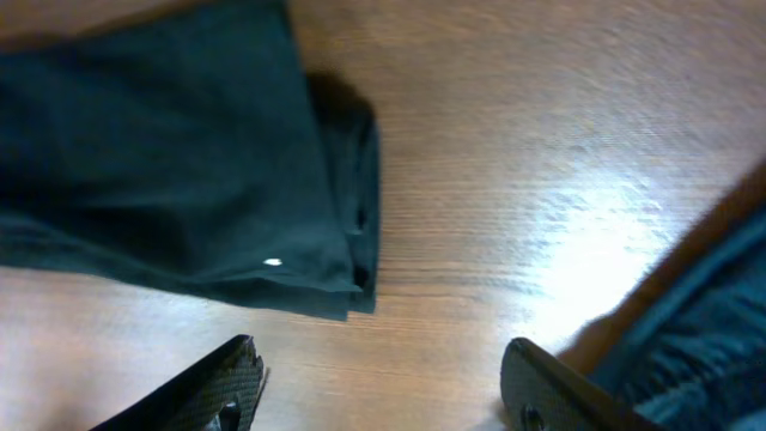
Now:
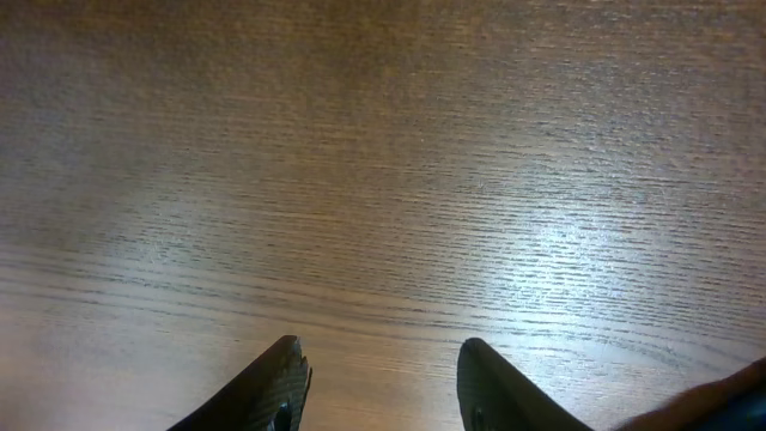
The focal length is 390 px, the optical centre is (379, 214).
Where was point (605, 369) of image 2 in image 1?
[502, 311]
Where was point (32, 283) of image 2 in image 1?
[59, 269]
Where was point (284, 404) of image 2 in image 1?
on the gripper
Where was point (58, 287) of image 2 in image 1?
[76, 272]
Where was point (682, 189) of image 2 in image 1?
[496, 138]
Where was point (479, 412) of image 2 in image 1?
on the gripper
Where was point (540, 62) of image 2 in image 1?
[348, 52]
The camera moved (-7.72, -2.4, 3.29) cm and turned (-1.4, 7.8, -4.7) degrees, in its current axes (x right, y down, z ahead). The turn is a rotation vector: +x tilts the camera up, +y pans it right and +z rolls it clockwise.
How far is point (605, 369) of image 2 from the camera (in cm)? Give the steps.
Same point in image 1: (502, 311)
Lens distortion: small
With the camera's turn undone = (502, 311) rotated by (1.4, -7.8, 4.7) degrees = (438, 305)
Disparity in x = 438 - 605 = -167 px
Pixels from centre = 438 - 379 = 59 px
Depth = (focal length * move right - pixels from centre * move ahead) / disparity = (390 * (-7.72) - 59 * 3.29) / (-167) = (-3010.8 - 194.11) / (-167) = -3204.91 / (-167) = 19.2 cm
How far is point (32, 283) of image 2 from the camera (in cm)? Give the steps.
Same point in image 1: (59, 269)
Lens distortion: small
With the camera's turn undone = (59, 269) rotated by (1.4, -7.8, 4.7) degrees = (-44, 234)
Disparity in x = -44 - 32 = -76 px
Pixels from centre = -44 - 379 = -423 px
Depth = (focal length * move right - pixels from centre * move ahead) / disparity = (390 * (-7.72) - (-423) * 3.29) / (-76) = (-3010.8 - (-1391.67)) / (-76) = -1619.13 / (-76) = 21.3 cm
